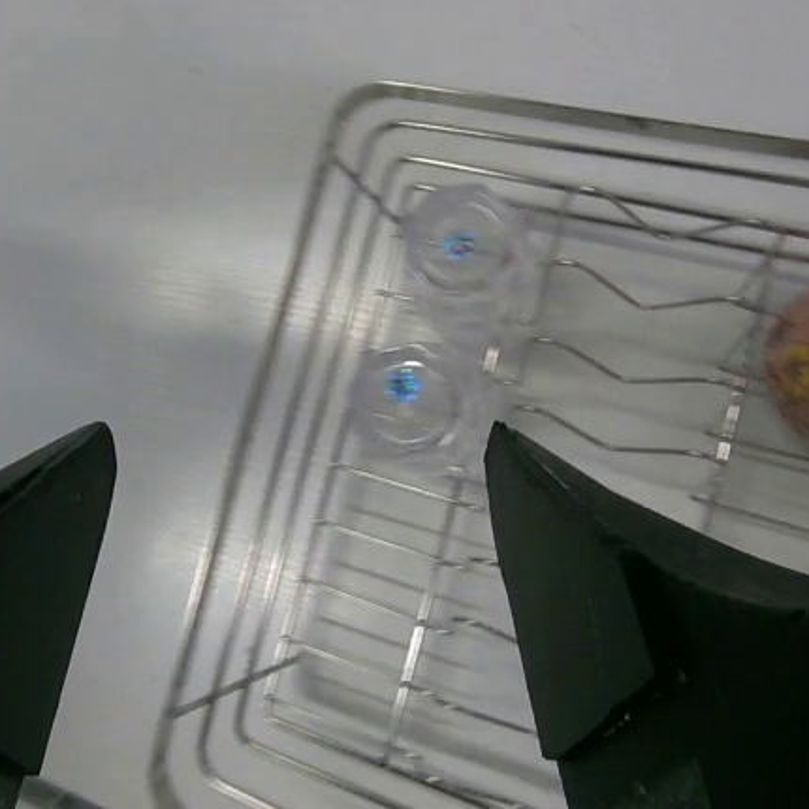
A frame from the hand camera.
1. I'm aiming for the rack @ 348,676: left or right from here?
right
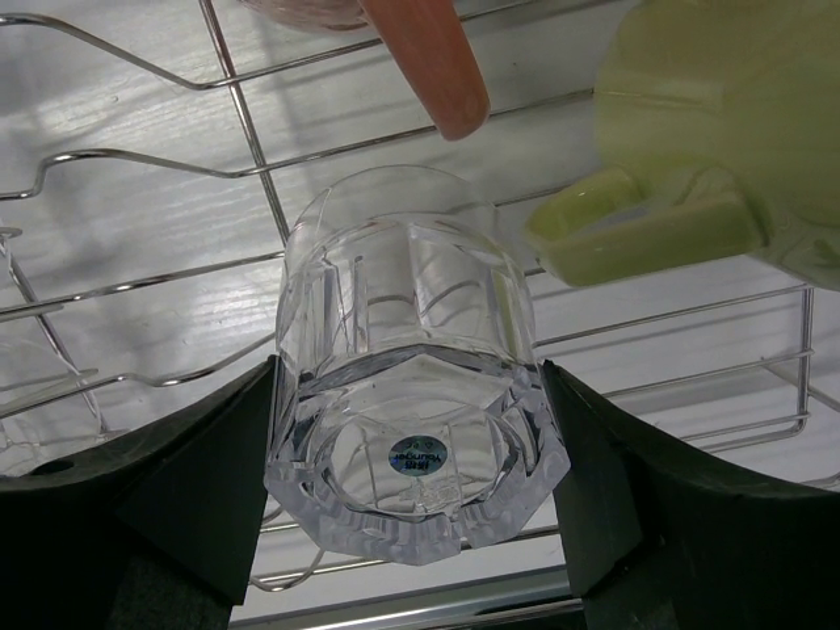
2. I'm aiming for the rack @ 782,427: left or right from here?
right
